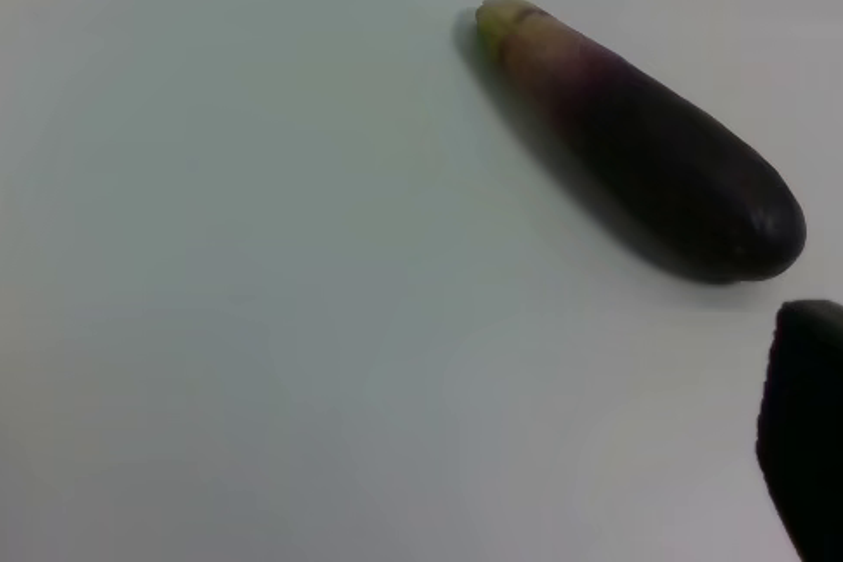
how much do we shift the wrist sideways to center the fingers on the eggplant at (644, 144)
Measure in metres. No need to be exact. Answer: right by 0.13 m
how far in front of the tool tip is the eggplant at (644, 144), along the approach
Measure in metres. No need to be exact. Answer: 0.26 m
